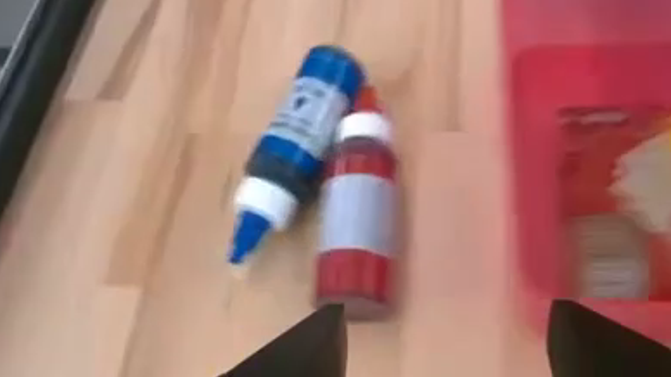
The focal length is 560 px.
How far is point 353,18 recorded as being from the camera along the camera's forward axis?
355mm

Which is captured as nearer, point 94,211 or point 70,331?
point 70,331

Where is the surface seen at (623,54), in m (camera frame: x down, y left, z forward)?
(-0.073, -0.157, 0.293)

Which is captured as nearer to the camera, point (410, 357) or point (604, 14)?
point (410, 357)

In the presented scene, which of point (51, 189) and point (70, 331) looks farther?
point (51, 189)

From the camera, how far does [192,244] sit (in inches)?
11.69

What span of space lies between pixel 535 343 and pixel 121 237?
21.6 cm

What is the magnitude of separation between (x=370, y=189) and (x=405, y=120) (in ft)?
0.232

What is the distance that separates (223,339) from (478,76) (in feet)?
0.635

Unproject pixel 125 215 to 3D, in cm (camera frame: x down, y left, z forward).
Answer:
(1.5, 11.1, 31.5)

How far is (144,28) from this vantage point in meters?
0.389

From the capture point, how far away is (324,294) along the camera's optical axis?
235mm

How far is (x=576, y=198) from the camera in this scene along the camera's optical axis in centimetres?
24.6

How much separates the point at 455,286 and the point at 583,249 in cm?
6.0

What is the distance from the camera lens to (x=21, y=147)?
35.1cm

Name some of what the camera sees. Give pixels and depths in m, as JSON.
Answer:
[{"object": "blue bottle", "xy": [289, 151], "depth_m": 0.272}, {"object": "red bottle", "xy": [353, 213], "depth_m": 0.246}]

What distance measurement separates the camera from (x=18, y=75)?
0.369 m

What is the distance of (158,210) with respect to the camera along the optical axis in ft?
1.025
